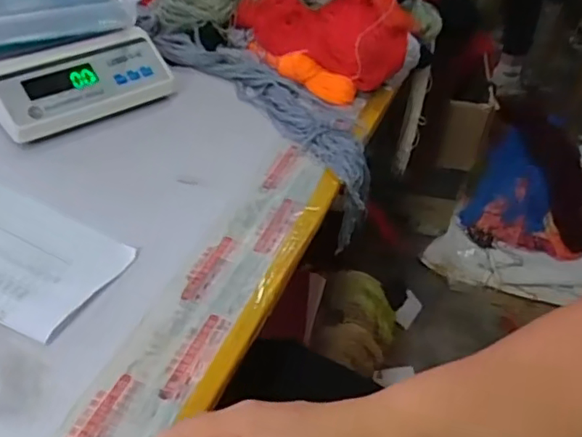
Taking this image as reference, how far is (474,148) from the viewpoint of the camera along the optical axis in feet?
3.822

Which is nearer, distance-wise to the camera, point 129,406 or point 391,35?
point 129,406

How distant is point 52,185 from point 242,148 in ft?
0.640

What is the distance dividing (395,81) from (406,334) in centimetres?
63.4

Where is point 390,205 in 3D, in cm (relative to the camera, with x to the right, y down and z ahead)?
(23.7, -3.0, 135.8)

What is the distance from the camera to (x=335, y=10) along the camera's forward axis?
709 millimetres

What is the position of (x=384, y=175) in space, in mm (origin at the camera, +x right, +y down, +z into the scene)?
(210, -97, 1284)

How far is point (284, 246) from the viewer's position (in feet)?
1.737

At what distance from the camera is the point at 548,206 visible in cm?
138.5

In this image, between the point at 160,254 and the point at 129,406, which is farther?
the point at 160,254

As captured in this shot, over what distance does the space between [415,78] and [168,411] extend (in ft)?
2.047

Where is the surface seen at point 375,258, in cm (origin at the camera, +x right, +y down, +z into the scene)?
(13.3, 6.2, 90.3)

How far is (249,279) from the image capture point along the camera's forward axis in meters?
0.500

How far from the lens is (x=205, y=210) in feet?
1.846

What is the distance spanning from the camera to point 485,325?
123.7 centimetres

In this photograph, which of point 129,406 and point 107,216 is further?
point 107,216

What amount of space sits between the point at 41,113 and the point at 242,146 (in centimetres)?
21.1

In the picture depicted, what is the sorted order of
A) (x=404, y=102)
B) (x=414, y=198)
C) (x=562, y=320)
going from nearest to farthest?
(x=562, y=320) → (x=404, y=102) → (x=414, y=198)

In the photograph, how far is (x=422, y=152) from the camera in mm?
1146

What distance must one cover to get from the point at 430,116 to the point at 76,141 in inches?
27.58

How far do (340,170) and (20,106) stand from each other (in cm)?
33.7

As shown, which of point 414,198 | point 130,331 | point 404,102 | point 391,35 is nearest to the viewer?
point 130,331

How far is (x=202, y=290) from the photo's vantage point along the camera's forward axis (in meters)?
0.491
